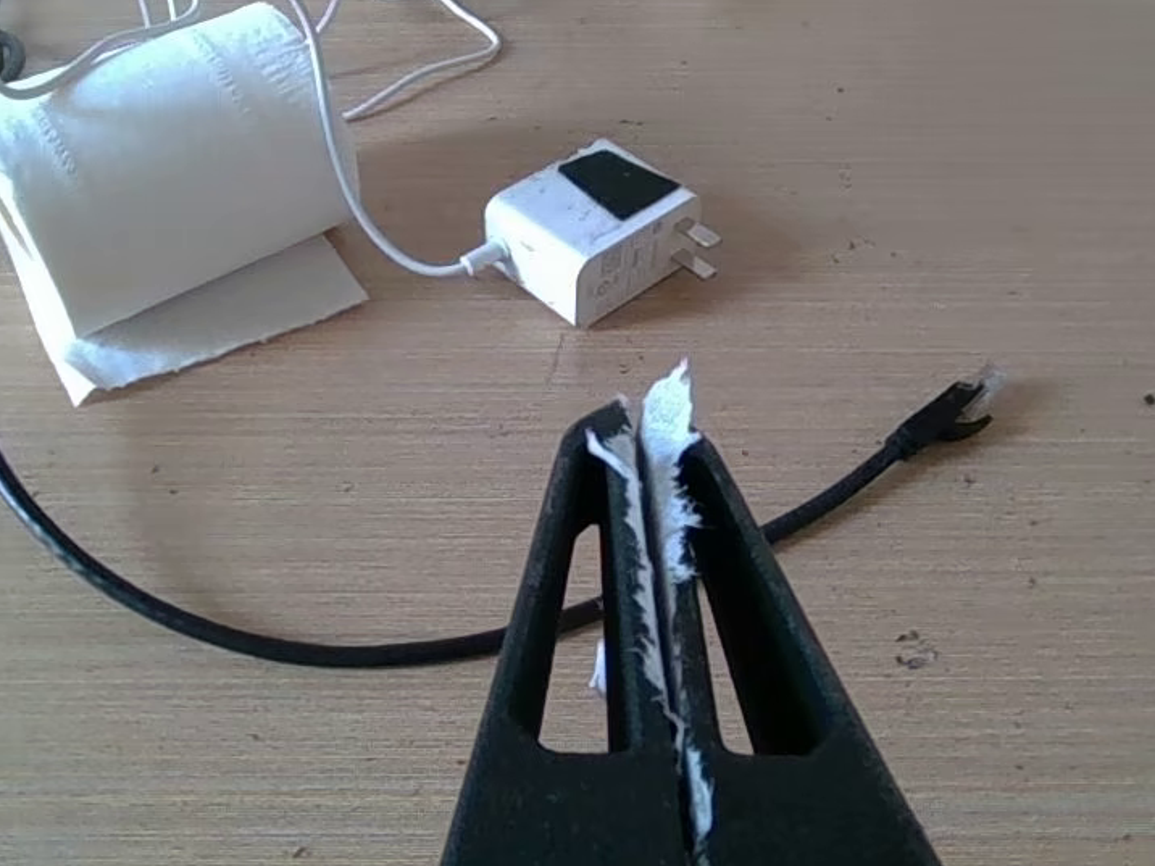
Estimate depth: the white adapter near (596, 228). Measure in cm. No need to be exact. ~34 centimetres
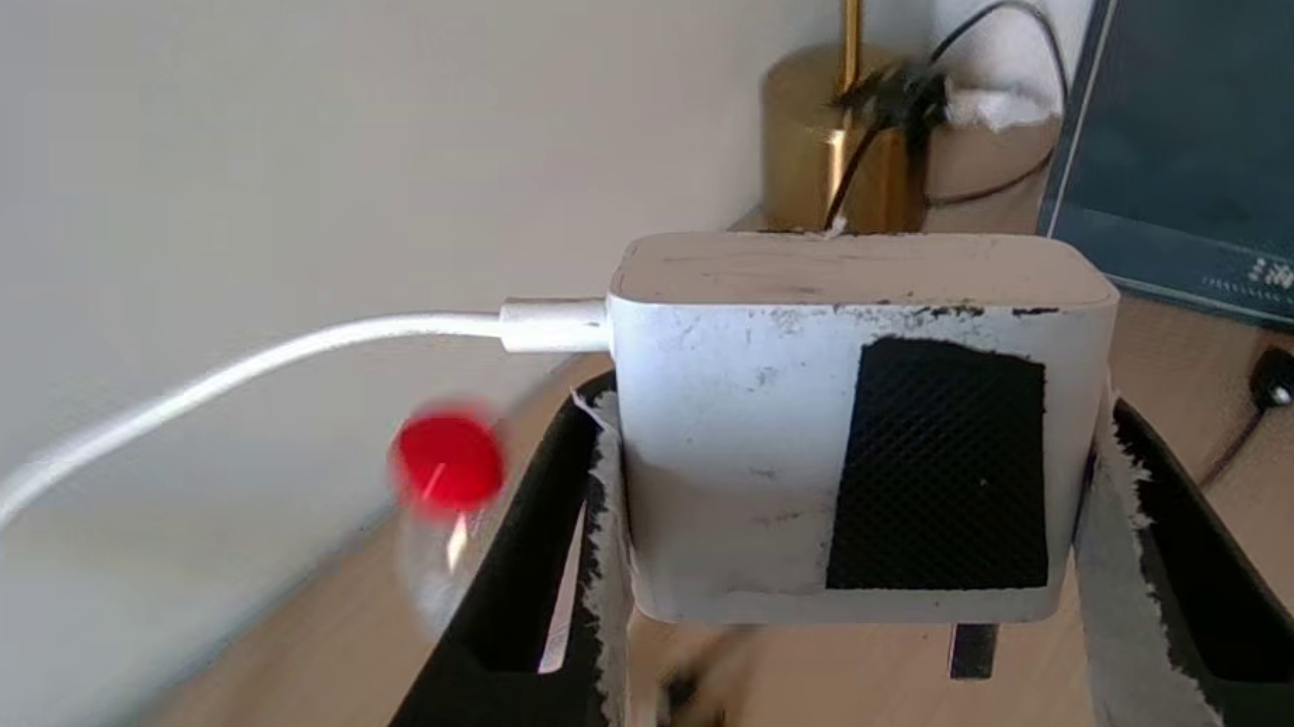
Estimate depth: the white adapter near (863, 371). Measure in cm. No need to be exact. ~11 centimetres
